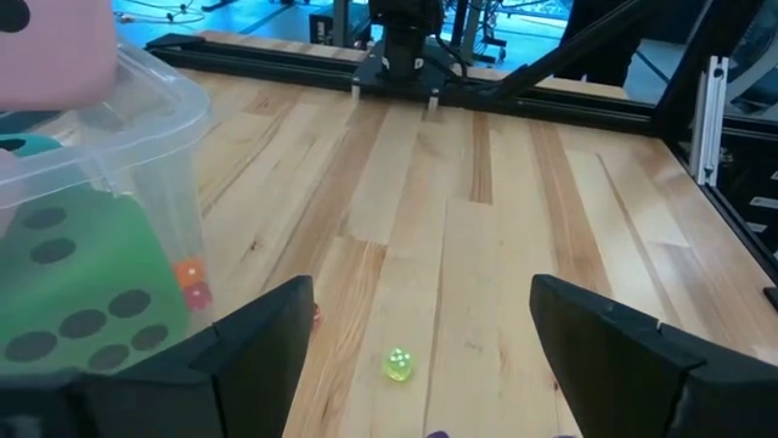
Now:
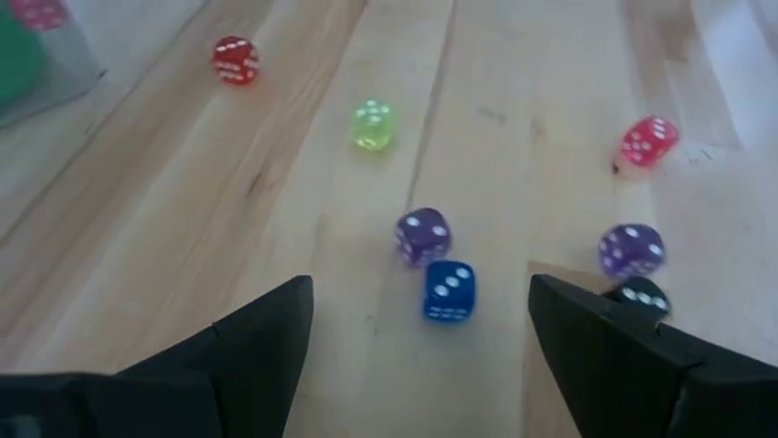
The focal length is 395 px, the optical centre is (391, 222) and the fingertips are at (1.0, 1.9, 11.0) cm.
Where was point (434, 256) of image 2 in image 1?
out of view
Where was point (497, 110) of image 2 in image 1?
[476, 342]
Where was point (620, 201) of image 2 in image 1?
[561, 415]
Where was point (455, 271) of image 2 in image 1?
out of view
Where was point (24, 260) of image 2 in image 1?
out of view
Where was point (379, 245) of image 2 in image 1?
out of view
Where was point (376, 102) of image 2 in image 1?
[400, 351]
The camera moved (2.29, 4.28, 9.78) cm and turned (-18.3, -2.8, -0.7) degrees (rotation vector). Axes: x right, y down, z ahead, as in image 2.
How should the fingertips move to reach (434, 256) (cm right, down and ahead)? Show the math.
In image 1: out of view, so can't triangulate
Depth ~ 11.8 cm
Right of the camera = (x - centre x) * depth / focal length = (434 - 391) * 11.8 / 395 = 1.3 cm
Down from the camera = (y - centre y) * depth / focal length = (256 - 222) * 11.8 / 395 = 1.0 cm
From the fingertips = (right, down, depth) - fingertips = (1.3, 1.0, 11.8) - (1.0, 1.9, 11.0) = (0.3, -0.9, 0.8) cm
Between the fingers? maybe
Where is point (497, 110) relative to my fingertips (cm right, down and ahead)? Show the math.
In image 1: (476, 342)
Lens distortion: small
Corrected for the turn = (476, 342) rotated by (18.3, 2.8, 0.7) degrees = (492, 214)
Parallax in y = 214 - 110 = 104 px
Pixels from centre = 214 - 222 = -8 px
Depth = (focal length * move down - pixels from centre * move ahead) / parallax = (395 * 4.28 - (-8) * 9.78) / 104 = (1690.6 - (-78.24)) / 104 = 1768.84 / 104 = 17.0 cm
Right of the camera = (x - centre x) * depth / focal length = (497 - 391) * 17.0 / 395 = 4.6 cm
Down from the camera = (y - centre y) * depth / focal length = (110 - 222) * 17.0 / 395 = -4.8 cm
From the fingertips = (right, down, depth) - fingertips = (4.6, -4.8, 17.0) - (1.0, 1.9, 11.0) = (3.6, -6.7, 6.0) cm
Between the fingers? no
